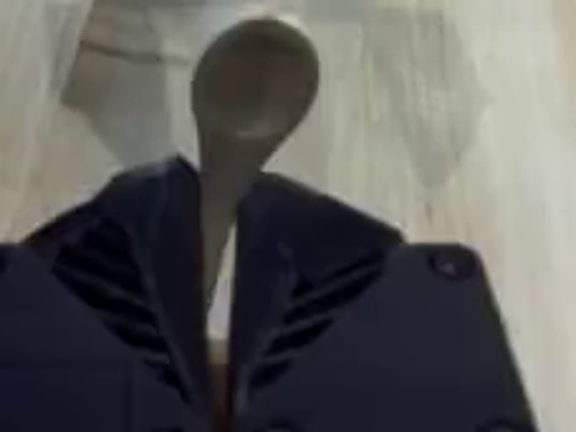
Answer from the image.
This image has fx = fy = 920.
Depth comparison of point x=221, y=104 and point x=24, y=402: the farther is point x=221, y=104.
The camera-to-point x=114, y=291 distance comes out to 14.2 centimetres.
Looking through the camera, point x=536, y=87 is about 42.3 centimetres away.
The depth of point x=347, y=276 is 14.5 centimetres.
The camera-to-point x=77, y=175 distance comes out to 32.6 centimetres.
